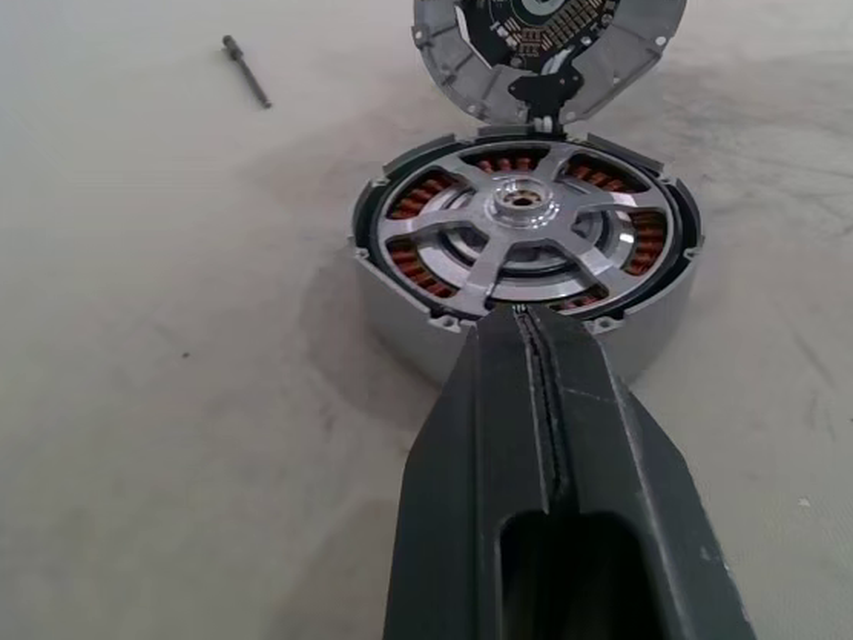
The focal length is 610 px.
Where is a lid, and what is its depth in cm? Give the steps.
Location: (550, 3)
Opposite edges: (414, 17), (680, 17)
Size in pixels = 680 − 414 = 266 px
Real size ≈ 8.5 cm
Depth = focal length × real size / size in pixels = 610 × 8.5 / 266 = 19.5 cm
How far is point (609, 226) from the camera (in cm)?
16.5
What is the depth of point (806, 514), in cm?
12.7
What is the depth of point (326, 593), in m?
0.117
